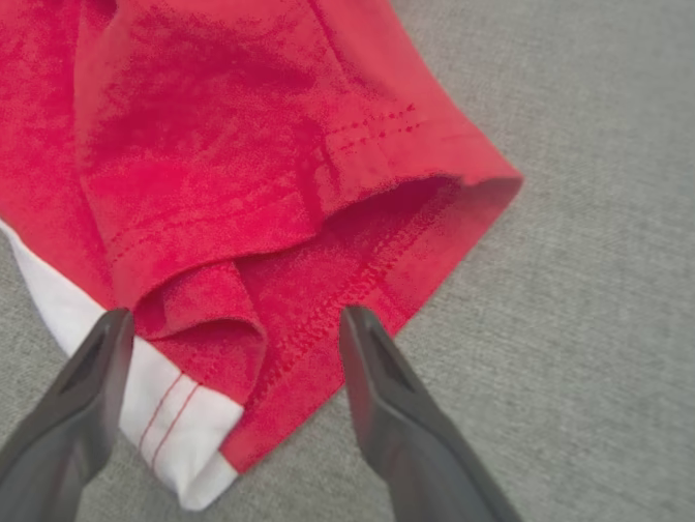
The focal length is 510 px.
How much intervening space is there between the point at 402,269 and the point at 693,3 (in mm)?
167

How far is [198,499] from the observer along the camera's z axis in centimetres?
10.4

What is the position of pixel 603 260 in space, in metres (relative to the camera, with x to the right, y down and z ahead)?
(0.063, 0.000, 0.145)

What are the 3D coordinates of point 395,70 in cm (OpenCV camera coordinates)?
(1.2, -5.0, 14.0)

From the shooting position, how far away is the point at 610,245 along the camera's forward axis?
0.147 m

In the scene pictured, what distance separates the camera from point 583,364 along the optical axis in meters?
0.129

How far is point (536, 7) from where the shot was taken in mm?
205

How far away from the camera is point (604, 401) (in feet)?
0.411

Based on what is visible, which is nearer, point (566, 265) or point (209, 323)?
point (209, 323)

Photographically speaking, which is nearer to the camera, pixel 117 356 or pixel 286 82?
pixel 117 356

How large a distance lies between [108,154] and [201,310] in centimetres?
5.3

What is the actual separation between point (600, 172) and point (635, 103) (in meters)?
0.034

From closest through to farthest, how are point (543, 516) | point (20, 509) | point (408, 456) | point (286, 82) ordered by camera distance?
point (20, 509), point (408, 456), point (543, 516), point (286, 82)

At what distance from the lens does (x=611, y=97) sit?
0.180 m

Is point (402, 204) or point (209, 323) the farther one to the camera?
point (402, 204)

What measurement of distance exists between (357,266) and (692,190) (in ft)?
0.318

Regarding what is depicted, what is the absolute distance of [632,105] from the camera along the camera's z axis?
178 mm

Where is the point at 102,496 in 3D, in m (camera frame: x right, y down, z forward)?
(-0.055, 0.054, 0.106)

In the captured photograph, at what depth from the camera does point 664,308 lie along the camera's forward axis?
0.139 m

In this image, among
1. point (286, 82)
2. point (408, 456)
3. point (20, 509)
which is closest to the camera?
point (20, 509)

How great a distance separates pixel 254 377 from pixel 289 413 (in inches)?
0.45

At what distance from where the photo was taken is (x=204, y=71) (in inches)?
5.12

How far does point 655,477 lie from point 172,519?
0.102 metres
